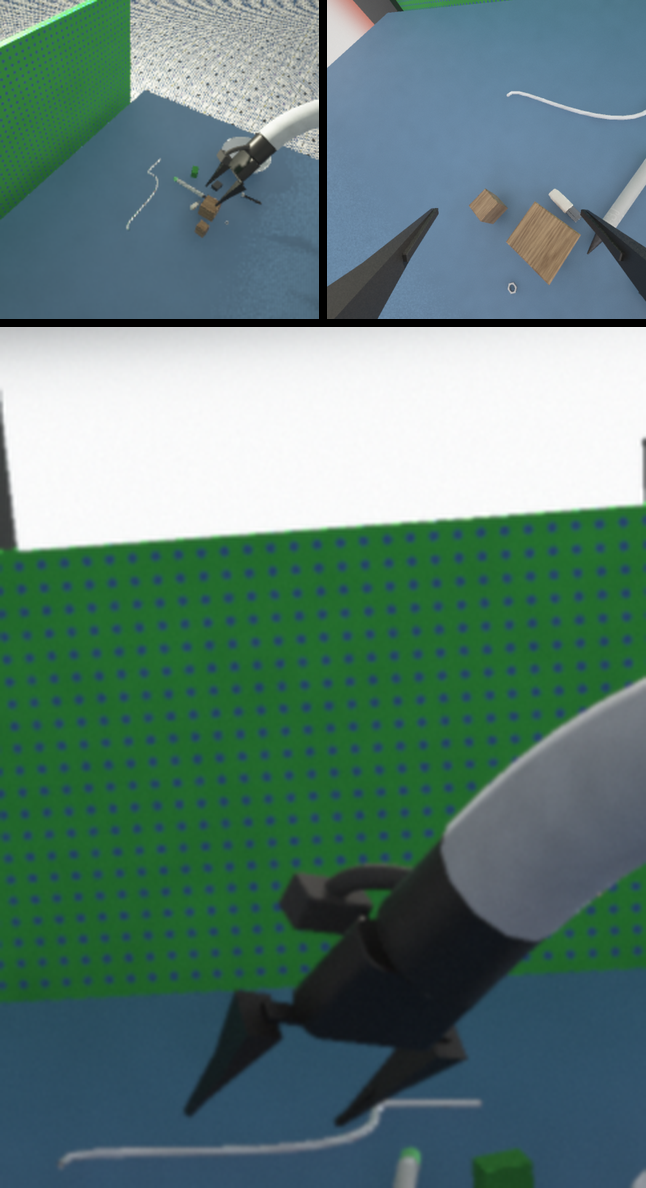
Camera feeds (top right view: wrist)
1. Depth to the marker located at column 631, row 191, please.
The camera is 16.0cm from the marker located at column 631, row 191.
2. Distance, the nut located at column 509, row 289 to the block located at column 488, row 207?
Just about 9.7cm.
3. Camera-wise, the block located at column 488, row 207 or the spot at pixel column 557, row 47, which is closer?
The block located at column 488, row 207 is the nearer one.
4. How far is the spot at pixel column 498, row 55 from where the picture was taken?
Close to 40.1cm.
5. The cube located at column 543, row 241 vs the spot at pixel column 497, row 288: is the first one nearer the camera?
Yes
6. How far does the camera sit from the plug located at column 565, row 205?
18.5cm.
